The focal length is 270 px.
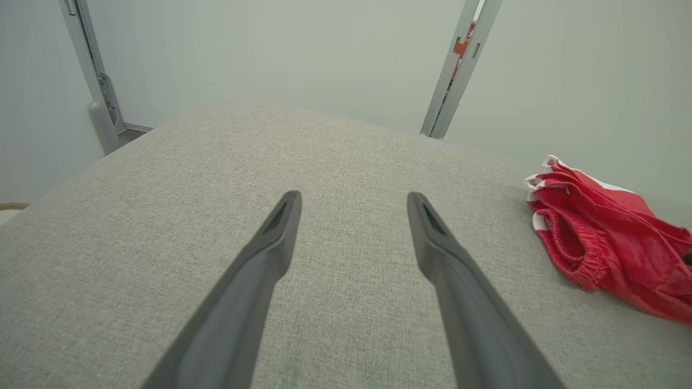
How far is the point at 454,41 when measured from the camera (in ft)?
2.119

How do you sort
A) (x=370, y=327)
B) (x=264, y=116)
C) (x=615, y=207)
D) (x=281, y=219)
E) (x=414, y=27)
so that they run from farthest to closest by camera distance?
(x=414, y=27)
(x=264, y=116)
(x=615, y=207)
(x=370, y=327)
(x=281, y=219)

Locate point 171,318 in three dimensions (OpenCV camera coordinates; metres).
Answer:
(-0.114, 0.087, 0.169)

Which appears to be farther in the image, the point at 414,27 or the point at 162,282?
the point at 414,27

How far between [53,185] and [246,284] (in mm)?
801

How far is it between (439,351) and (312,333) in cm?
8.7

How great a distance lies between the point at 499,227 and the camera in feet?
0.906

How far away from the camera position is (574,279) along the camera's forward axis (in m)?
0.224

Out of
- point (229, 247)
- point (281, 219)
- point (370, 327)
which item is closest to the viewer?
point (281, 219)

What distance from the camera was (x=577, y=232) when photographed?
0.233 m

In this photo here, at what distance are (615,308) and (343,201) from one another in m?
0.262

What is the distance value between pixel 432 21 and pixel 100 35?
0.945 meters

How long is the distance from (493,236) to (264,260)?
10.21 inches

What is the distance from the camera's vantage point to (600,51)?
606mm

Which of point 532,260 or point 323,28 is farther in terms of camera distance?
point 323,28

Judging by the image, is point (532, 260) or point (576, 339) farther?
point (532, 260)

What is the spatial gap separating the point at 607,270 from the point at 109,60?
120.3cm

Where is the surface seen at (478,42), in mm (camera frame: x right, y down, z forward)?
(329, -353, 638)

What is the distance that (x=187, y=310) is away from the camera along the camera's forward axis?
17.4 cm

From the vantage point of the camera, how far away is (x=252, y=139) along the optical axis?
1.146 ft

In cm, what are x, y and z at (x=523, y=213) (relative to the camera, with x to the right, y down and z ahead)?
(20.9, 3.2, 30.4)

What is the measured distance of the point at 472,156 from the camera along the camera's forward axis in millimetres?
419

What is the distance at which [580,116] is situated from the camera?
699 millimetres
